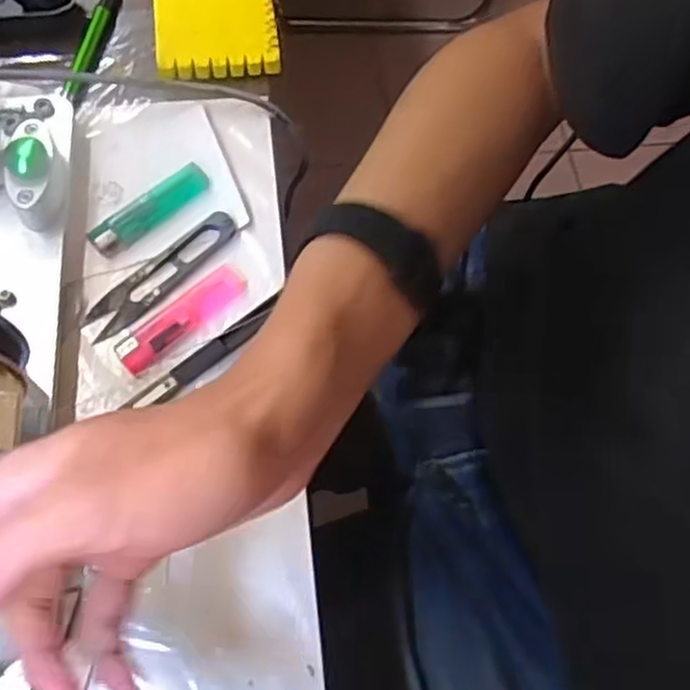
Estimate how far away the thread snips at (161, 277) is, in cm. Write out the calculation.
Edge pixels: (87, 327), (230, 216)
Real size ≈ 10.5 cm
Size in the image = √((230 − 87)² + (327 − 216)²) = 181 px
Focal length ≈ 750 px
Depth = focal length × real size / size in the image = 750 × 10.5 / 181 = 43.5 cm
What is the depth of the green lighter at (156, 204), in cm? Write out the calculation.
Edge pixels: (93, 248), (205, 173)
Real size ≈ 8.1 cm
Size in the image = √((205 − 93)² + (248 − 173)²) = 135 px
Depth = focal length × real size / size in the image = 750 × 8.1 / 135 = 45.0 cm
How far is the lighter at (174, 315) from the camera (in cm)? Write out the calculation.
Edge pixels: (121, 366), (243, 275)
Real size ≈ 8.5 cm
Size in the image = √((243 − 121)² + (366 − 275)²) = 152 px
Depth = focal length × real size / size in the image = 750 × 8.5 / 152 = 41.9 cm
